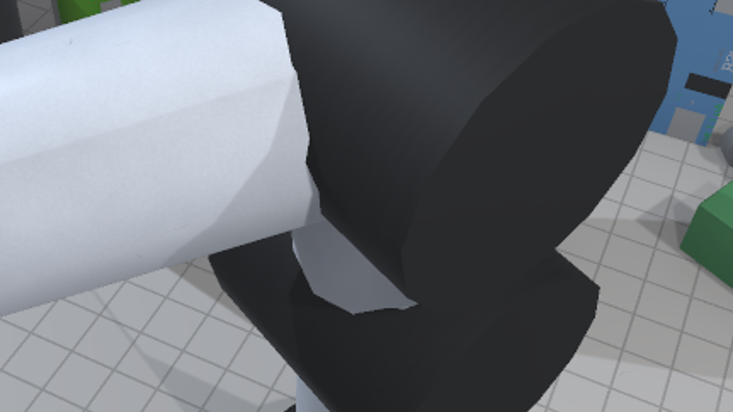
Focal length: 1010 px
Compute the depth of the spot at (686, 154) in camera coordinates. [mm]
~667 mm
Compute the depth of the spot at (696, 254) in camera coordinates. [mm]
~602 mm
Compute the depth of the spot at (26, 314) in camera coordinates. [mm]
~550 mm
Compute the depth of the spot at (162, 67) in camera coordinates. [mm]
~232 mm
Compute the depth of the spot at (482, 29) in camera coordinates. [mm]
~210 mm
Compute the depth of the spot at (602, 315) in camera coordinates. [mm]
~575 mm
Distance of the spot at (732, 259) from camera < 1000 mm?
Yes
